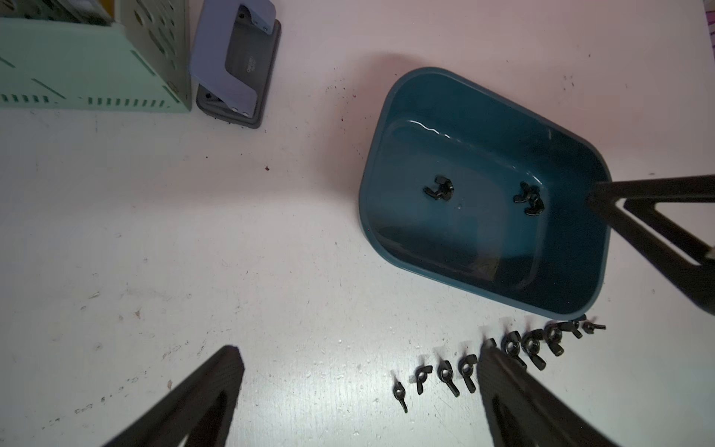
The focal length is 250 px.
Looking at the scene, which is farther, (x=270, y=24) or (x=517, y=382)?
(x=270, y=24)

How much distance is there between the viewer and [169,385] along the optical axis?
0.21 m

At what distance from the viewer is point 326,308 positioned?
0.24 m

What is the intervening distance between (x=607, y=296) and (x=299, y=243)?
0.38 m

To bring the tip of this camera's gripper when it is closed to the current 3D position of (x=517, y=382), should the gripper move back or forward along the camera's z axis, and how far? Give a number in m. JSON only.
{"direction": "back", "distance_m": 0.021}

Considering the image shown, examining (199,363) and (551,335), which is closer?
(199,363)

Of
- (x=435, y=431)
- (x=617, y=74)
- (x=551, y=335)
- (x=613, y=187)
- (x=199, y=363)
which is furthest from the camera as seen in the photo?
(x=617, y=74)

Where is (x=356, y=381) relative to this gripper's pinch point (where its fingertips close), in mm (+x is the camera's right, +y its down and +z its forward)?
(-2, 96, 146)

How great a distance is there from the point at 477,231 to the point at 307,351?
214 mm

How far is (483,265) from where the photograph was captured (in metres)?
0.28

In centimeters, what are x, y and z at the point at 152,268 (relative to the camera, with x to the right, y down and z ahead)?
(-17.7, 3.9, 21.4)

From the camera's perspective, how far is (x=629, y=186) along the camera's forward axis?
6.41 inches

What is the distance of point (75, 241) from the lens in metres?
0.20

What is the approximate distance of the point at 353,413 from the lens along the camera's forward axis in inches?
9.38

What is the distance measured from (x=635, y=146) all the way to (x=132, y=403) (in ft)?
2.09

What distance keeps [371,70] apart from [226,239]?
0.731ft

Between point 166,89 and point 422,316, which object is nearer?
point 166,89

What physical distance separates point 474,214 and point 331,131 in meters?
0.18

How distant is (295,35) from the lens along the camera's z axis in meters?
0.26

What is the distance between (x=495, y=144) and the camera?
0.28m

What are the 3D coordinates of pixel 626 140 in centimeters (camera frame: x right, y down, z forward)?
(37.4, -10.3, 34.7)

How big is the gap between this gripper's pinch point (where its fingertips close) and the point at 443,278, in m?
0.12

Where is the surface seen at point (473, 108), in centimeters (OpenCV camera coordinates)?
(11.1, -10.1, 24.1)

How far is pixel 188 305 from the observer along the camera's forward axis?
218 millimetres

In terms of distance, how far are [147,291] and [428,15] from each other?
397 mm

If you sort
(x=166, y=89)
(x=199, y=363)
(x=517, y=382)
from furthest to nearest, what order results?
1. (x=199, y=363)
2. (x=166, y=89)
3. (x=517, y=382)

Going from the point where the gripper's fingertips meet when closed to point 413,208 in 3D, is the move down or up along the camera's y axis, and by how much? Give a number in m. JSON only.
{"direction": "up", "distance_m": 0.062}
